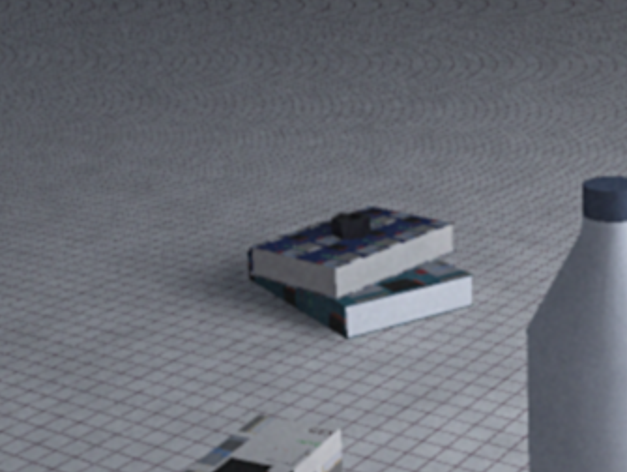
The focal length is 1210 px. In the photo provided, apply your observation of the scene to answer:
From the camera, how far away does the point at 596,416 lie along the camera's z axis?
587mm

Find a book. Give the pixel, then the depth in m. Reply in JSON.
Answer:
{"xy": [350, 259], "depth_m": 1.279}

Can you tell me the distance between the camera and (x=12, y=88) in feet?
9.362

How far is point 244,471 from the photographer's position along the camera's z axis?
2.625 ft

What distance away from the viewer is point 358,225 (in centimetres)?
134.0
